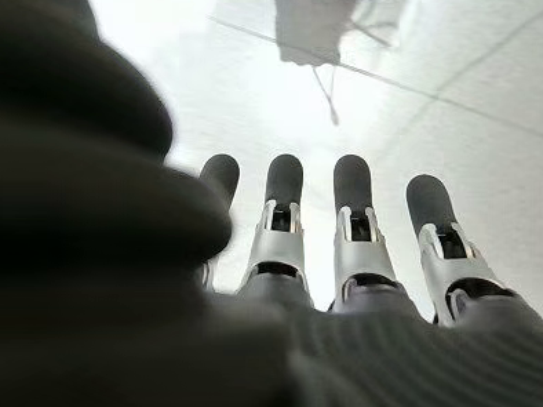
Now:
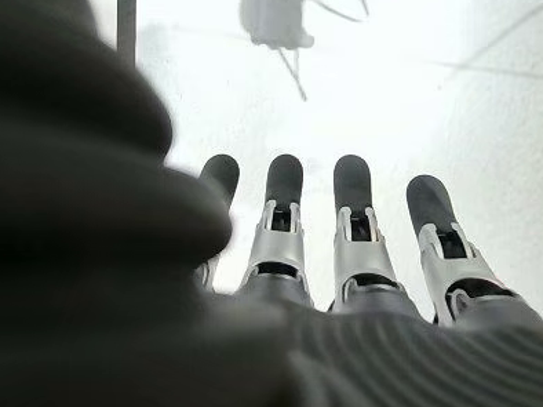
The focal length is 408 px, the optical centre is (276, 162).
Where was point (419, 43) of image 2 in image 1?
[246, 23]
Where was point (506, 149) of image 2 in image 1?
[318, 143]
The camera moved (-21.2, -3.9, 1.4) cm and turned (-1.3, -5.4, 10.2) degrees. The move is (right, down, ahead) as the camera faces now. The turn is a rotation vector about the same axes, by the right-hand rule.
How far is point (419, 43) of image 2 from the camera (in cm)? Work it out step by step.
Same point in image 1: (246, 23)
Lens distortion: small
With the camera's turn undone = (246, 23) rotated by (1.3, 5.4, -10.2) degrees = (259, 18)
Shift in x = 259 - 419 = -160 px
Pixels from centre = 259 - 276 = -17 px
Depth = (focal length × move right - pixels from centre × move ahead) / shift = (408 × (-21.2) - (-17) × 1.4) / (-160) = (-8649.6 - (-23.8)) / (-160) = -8625.8 / (-160) = 53.9 cm
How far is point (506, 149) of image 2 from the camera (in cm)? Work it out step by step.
Same point in image 1: (318, 143)
Lens distortion: small
With the camera's turn undone = (318, 143) rotated by (1.3, 5.4, -10.2) degrees = (352, 123)
Shift in x = 352 - 506 = -154 px
Pixels from centre = 352 - 276 = 76 px
Depth = (focal length × move right - pixels from centre × move ahead) / shift = (408 × (-21.2) - 76 × 1.4) / (-154) = (-8649.6 - 106.4) / (-154) = -8756 / (-154) = 56.9 cm
